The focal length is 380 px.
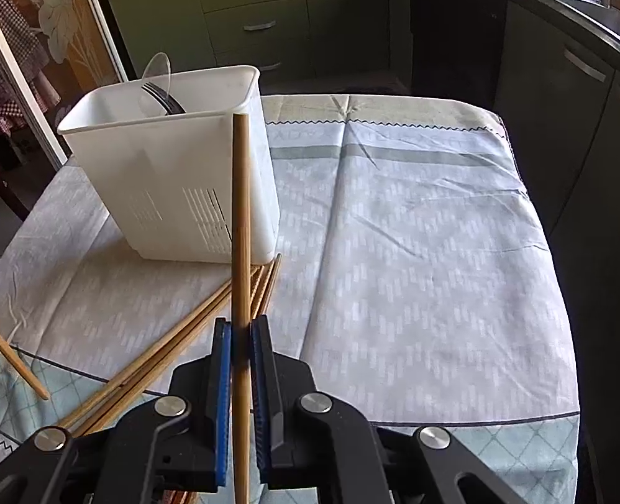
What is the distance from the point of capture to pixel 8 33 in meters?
0.706

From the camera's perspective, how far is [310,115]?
0.471 metres

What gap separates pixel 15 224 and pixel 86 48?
0.919 m

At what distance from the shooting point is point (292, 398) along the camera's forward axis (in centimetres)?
8.7

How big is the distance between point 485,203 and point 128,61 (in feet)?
5.791

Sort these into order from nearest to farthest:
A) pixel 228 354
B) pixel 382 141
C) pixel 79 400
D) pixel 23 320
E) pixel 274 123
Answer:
pixel 228 354 < pixel 79 400 < pixel 23 320 < pixel 382 141 < pixel 274 123

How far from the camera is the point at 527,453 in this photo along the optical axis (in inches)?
8.51

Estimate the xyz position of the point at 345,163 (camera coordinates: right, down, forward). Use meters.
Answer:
(0.040, -0.093, 0.403)

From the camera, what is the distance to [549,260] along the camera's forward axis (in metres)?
0.316

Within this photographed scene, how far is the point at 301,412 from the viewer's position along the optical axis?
3.15 inches

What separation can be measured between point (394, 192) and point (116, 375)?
0.306 meters

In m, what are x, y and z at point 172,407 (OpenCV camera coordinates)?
(-0.029, 0.035, 0.076)

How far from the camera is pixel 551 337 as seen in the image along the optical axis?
0.269 meters

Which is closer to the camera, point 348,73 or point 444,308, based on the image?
point 444,308

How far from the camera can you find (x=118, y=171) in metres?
0.246

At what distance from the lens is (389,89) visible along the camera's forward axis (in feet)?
5.813

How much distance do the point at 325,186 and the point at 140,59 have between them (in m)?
1.618

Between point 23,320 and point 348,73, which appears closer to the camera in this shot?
point 23,320

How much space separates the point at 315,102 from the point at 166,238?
11.66 inches

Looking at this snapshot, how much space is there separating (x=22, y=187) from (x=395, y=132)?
2.023 meters

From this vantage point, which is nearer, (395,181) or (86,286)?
(86,286)

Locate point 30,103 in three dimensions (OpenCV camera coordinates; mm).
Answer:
(-694, -385, 729)

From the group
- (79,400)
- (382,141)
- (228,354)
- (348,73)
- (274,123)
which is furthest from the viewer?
(348,73)
